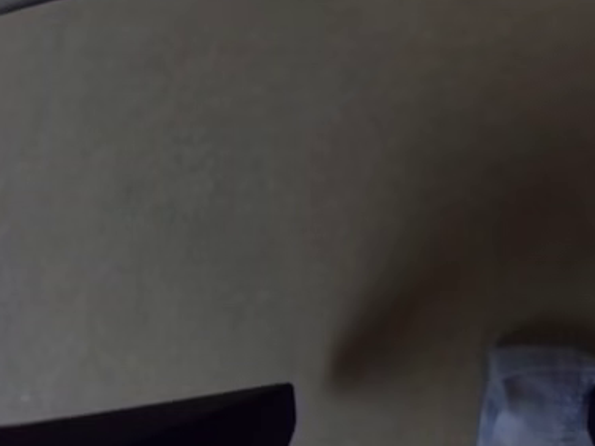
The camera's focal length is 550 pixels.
Quick one: depth of the spot at pixel <385, 3>?
(A) 102 mm
(B) 150 mm
-> (B) 150 mm
Find which of the spot at pixel <170, 171> and the spot at pixel <513, 416> lies farther from the camera.
(A) the spot at pixel <513, 416>
(B) the spot at pixel <170, 171>
-> (B) the spot at pixel <170, 171>
How far into the scene is the spot at pixel <230, 168>, counting from the camera?
(A) 335 mm
(B) 153 mm
-> (B) 153 mm
